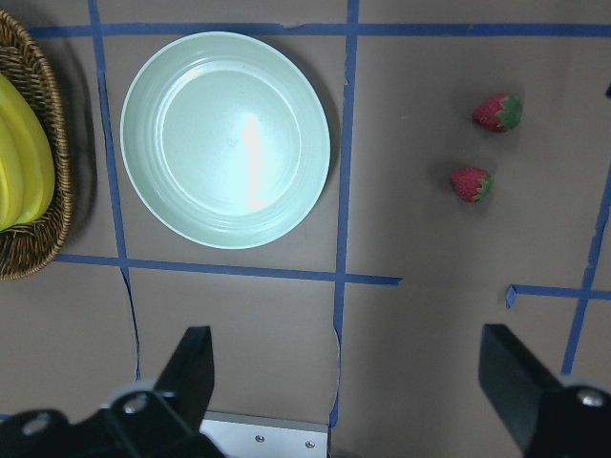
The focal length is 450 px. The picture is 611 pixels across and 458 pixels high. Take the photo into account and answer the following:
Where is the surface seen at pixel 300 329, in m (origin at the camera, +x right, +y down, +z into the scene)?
(-0.014, 0.111, 0.485)

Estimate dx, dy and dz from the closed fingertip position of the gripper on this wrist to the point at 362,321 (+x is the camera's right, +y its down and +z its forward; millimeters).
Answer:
(41, 60, 313)

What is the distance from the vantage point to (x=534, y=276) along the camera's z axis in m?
0.432

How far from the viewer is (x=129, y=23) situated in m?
0.406

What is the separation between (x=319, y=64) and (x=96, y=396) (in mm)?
476

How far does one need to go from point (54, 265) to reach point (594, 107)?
0.562m

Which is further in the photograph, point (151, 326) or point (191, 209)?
point (151, 326)

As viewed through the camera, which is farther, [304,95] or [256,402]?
[256,402]

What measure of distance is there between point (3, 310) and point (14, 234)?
11.5cm

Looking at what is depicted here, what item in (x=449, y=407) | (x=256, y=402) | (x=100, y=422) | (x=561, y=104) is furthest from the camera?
(x=256, y=402)

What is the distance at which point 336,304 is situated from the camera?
1.542 feet

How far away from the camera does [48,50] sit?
1.388ft

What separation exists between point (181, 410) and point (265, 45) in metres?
0.328

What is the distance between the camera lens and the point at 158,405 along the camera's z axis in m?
0.099

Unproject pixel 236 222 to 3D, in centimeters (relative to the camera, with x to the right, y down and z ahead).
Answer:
(-7.6, -0.5, 44.2)

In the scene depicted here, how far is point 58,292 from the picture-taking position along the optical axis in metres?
0.511

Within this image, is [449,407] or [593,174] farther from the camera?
[449,407]

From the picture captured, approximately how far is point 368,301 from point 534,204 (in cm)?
18.4

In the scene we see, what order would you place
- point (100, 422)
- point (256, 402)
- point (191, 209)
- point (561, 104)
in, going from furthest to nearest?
point (256, 402) > point (191, 209) > point (561, 104) > point (100, 422)

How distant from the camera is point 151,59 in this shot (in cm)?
38.6

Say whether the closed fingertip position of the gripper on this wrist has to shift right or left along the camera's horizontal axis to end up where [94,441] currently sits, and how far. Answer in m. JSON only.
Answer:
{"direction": "left", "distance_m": 0.058}

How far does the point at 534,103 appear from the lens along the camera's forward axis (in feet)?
1.261

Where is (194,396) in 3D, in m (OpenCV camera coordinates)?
(-0.032, 0.046, 0.122)

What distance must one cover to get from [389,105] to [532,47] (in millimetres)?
124

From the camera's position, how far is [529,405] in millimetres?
111

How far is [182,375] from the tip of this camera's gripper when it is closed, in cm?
6.4

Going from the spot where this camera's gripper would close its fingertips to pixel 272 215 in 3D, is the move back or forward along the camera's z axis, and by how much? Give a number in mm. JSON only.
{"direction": "forward", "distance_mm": 274}
